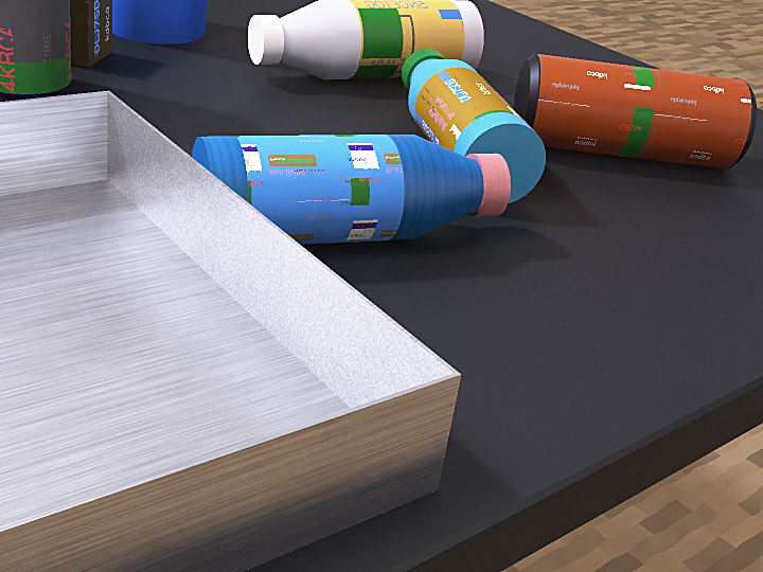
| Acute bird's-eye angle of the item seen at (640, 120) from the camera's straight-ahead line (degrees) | 85 degrees |
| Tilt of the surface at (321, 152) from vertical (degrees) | 68 degrees |
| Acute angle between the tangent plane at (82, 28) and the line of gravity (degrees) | 0 degrees |
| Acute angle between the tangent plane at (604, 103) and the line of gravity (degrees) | 25 degrees |
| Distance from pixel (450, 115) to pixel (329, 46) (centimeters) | 13.6 cm |
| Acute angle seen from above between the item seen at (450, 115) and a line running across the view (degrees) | 75 degrees |
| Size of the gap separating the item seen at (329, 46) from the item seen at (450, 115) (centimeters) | 2.9 cm |
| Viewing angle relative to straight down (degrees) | 61 degrees |
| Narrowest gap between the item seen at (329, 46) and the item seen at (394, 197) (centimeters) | 17.1 cm |
